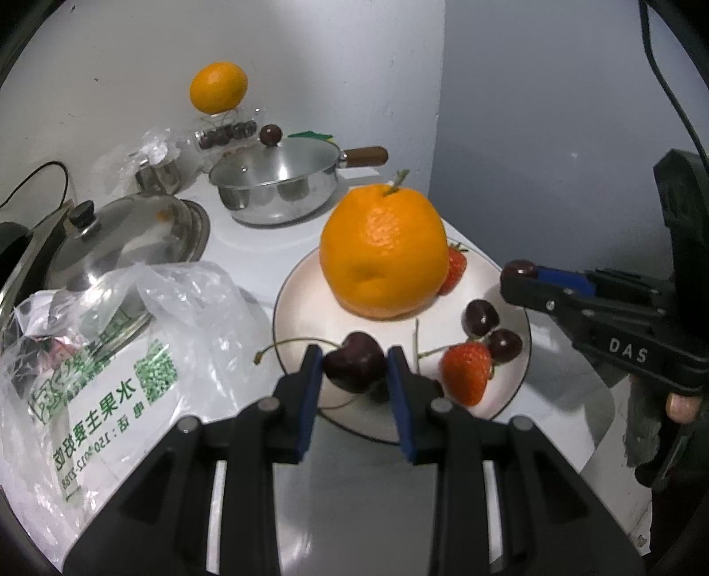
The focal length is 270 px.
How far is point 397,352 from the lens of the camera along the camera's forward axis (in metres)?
0.115

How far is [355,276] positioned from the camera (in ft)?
0.542

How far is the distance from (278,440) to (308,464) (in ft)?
0.326

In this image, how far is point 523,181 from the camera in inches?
13.21

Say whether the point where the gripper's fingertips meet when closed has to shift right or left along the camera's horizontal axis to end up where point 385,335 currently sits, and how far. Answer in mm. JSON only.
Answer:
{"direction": "right", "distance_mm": 24}

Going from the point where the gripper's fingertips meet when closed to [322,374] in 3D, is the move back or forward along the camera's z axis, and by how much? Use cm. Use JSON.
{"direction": "back", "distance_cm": 1.8}

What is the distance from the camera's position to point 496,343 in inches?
6.24

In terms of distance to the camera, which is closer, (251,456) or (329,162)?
(251,456)

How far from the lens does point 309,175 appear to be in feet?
0.886

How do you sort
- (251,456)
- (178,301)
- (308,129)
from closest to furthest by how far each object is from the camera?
(251,456)
(178,301)
(308,129)

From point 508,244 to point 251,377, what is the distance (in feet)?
1.464

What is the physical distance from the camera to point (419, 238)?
0.513ft

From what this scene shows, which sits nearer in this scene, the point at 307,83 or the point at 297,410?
the point at 297,410

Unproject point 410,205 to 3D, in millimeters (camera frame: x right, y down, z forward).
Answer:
(35, -50, 161)

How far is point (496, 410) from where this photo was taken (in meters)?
0.129

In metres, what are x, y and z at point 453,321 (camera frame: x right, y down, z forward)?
(0.080, 0.028, 0.204)

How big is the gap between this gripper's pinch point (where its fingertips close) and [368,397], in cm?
4.3

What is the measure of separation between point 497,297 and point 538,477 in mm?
181

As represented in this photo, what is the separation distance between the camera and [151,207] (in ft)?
0.847

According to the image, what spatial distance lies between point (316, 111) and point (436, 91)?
0.350 m

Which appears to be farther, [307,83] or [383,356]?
[307,83]

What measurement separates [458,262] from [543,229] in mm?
252

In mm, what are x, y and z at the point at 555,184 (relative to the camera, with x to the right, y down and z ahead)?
(286, -144, 288)

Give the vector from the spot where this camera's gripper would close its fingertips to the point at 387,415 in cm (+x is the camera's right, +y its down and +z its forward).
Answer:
(2.1, 4.4, 2.1)

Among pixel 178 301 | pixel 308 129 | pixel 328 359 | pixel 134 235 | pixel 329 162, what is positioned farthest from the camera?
pixel 308 129

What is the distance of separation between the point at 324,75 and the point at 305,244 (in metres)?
0.448

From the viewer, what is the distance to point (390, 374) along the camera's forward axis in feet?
0.356
